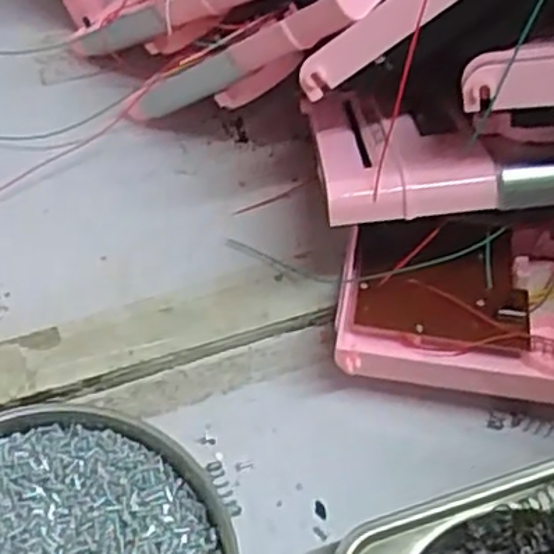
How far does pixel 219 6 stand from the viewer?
0.392 metres

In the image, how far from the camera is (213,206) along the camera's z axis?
16.79 inches

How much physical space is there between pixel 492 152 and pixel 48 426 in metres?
0.214

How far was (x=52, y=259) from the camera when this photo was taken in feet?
1.310

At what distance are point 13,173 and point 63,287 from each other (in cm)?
8.2

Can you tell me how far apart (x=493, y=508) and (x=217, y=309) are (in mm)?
147

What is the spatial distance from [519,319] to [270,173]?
0.150 m

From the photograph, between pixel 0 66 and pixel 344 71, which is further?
pixel 0 66

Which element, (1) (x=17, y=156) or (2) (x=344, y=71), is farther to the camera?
(1) (x=17, y=156)

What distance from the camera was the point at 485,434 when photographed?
1.206 feet

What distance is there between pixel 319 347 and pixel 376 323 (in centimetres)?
3.3

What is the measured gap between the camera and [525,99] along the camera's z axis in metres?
0.306

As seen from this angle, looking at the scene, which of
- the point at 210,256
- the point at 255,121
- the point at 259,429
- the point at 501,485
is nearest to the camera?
the point at 501,485

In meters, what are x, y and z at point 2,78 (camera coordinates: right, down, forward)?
(-0.161, -0.116, 0.481)

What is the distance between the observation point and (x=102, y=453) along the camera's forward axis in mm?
336

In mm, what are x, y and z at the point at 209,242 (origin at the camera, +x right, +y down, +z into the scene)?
(-33, -17, 411)

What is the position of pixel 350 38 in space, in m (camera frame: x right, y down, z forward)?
(0.030, -0.097, 0.340)

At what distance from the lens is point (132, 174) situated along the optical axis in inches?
17.15

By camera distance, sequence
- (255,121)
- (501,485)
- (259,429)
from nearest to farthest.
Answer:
(501,485), (259,429), (255,121)

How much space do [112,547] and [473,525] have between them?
0.134 metres

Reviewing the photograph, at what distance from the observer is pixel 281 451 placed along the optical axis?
0.362 metres

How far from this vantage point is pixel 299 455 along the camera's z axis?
360mm

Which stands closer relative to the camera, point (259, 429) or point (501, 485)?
point (501, 485)
